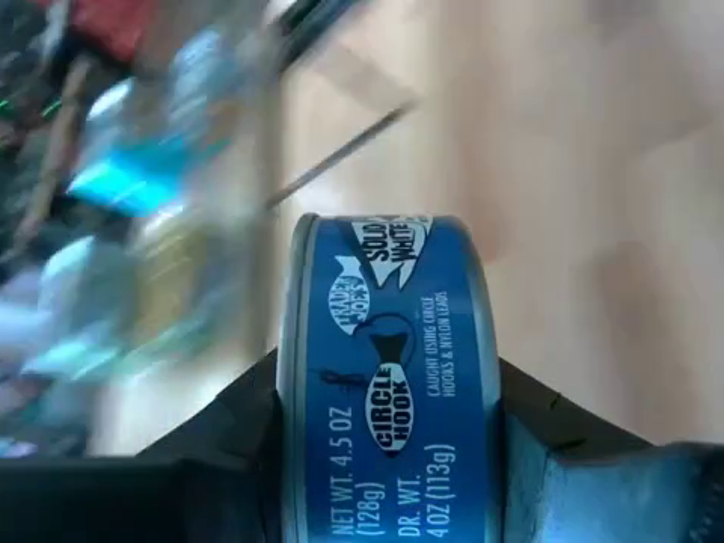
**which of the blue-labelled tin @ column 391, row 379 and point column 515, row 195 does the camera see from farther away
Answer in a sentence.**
In terms of distance to the camera, between the blue-labelled tin @ column 391, row 379 and point column 515, row 195 the larger belongs to point column 515, row 195.

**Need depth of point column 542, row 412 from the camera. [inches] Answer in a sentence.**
From where the picture was taken, point column 542, row 412 is about 2.8 inches away.

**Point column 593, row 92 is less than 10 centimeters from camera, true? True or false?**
False

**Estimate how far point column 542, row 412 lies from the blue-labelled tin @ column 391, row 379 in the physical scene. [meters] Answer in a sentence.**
The distance from the blue-labelled tin @ column 391, row 379 to point column 542, row 412 is 0.022 meters.

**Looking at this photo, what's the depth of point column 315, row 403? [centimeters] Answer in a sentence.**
In this image, the depth of point column 315, row 403 is roughly 7.4 centimeters.

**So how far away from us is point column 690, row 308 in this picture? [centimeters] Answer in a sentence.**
Point column 690, row 308 is at a depth of 23.7 centimeters.

